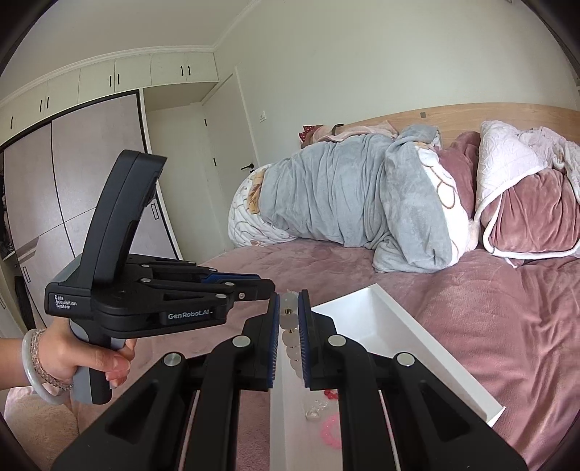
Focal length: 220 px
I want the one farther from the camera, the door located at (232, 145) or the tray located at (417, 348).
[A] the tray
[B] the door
B
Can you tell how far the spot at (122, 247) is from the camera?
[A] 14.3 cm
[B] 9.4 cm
B
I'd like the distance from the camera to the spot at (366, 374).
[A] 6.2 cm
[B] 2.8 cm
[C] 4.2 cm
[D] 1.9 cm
A
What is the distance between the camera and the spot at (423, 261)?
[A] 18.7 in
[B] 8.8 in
A
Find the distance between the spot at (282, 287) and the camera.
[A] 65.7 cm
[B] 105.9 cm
A
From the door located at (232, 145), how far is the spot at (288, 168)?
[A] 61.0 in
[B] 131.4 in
A
